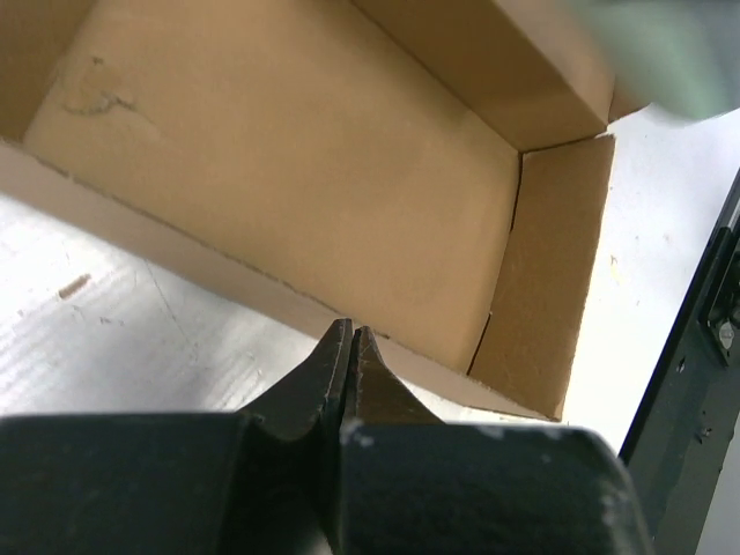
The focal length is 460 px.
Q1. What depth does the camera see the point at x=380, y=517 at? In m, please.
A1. 0.030 meters

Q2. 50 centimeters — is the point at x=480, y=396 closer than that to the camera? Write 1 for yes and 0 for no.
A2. 1

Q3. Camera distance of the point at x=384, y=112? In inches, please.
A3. 10.1 inches

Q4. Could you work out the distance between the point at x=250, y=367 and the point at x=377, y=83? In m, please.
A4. 0.169 meters

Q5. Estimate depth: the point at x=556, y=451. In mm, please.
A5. 32 millimeters

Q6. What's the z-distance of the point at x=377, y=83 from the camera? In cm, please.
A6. 25.6 centimeters

